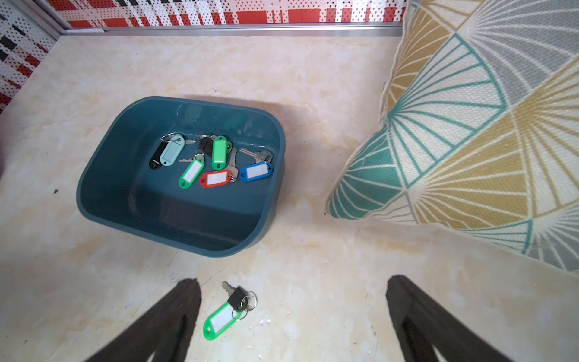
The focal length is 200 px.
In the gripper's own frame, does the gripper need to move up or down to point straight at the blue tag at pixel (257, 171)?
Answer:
down
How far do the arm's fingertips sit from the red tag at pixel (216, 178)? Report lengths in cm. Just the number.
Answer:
23.1
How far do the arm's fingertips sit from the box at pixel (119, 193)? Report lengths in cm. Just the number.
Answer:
31.3
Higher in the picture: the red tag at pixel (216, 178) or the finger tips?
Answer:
the red tag at pixel (216, 178)
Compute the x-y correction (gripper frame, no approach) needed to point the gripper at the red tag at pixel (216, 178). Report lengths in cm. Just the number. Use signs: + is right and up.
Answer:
-11.0, -4.3
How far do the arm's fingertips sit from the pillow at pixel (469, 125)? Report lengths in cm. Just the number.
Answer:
15.1
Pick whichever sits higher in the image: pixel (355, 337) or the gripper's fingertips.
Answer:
the gripper's fingertips
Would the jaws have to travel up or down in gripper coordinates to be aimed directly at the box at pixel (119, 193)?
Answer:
down
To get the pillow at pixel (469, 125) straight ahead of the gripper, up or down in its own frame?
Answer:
up
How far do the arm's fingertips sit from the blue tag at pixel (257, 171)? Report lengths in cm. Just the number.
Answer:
20.8
